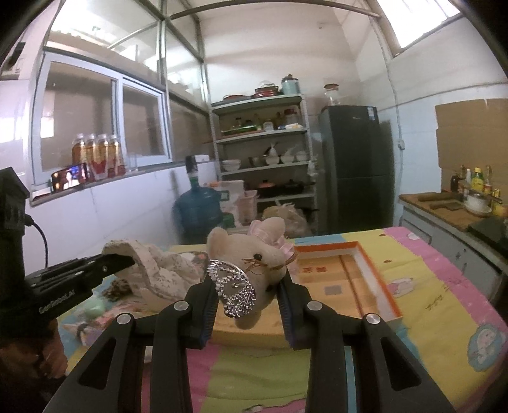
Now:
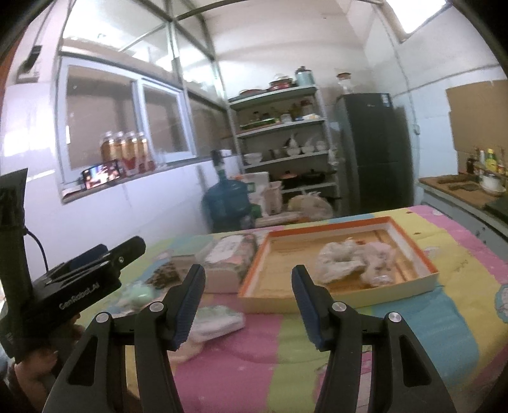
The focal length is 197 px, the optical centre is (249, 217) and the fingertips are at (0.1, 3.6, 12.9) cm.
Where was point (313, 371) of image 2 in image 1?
[241, 410]
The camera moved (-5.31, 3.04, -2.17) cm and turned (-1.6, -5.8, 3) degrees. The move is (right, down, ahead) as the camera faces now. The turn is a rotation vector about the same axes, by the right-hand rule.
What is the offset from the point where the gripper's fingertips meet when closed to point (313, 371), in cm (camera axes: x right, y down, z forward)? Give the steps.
Same point in image 1: (241, 410)
Lens distortion: too large to triangulate
Depth by eye ≈ 15.2 cm
Right of the camera ≈ 6.8 cm
Down from the camera ≈ 16.4 cm
From the fingertips = (right, down, depth) − fingertips = (6.8, 16.4, 15.2) − (0.1, 3.6, 12.9) = (6.7, 12.8, 2.3) cm
Would closing now pinch that exact spot? no
